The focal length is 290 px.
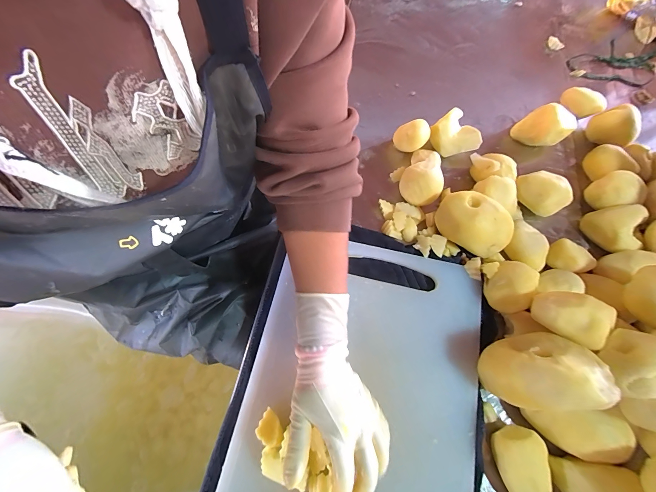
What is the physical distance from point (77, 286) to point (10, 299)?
0.119ft

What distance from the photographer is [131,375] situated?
712mm

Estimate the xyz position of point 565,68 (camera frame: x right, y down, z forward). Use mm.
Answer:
(470, -350, 574)

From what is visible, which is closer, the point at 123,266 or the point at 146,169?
the point at 146,169

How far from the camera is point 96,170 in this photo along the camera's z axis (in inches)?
7.23

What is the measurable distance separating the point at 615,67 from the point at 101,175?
0.893 metres

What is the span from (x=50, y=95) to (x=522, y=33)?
0.823m

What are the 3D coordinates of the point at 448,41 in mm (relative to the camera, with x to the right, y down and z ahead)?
(244, -415, 590)

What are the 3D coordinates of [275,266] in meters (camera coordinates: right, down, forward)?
(-0.075, 0.030, 0.415)

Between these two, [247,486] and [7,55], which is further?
[247,486]

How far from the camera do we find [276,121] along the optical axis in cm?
22.5

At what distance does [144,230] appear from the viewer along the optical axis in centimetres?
25.9

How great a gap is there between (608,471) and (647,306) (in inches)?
7.35

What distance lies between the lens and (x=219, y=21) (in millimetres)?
160

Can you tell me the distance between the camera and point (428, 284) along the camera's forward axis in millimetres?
411

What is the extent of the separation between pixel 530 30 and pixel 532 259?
54.7 centimetres

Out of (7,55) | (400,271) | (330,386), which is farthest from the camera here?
(400,271)

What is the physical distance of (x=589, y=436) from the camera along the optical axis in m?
0.300

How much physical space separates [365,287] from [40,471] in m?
0.341

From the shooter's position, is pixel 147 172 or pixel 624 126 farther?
pixel 624 126

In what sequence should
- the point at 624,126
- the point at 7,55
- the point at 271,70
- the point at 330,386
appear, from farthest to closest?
the point at 624,126 > the point at 330,386 > the point at 271,70 > the point at 7,55

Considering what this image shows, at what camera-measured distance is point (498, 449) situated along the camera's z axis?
0.325m

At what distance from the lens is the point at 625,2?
1.961 ft
